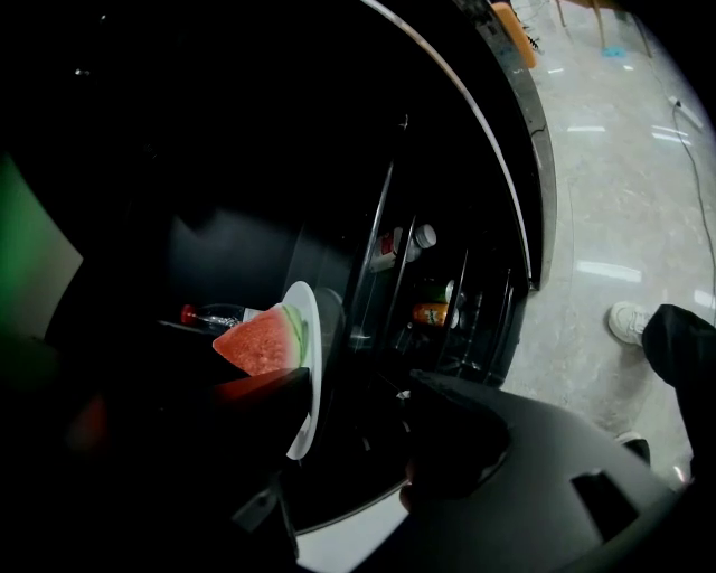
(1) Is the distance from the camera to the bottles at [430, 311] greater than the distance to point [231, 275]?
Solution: yes
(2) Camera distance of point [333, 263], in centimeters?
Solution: about 34.6 cm
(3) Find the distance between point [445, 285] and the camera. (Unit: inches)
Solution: about 14.4 in
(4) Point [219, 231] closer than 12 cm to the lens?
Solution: no
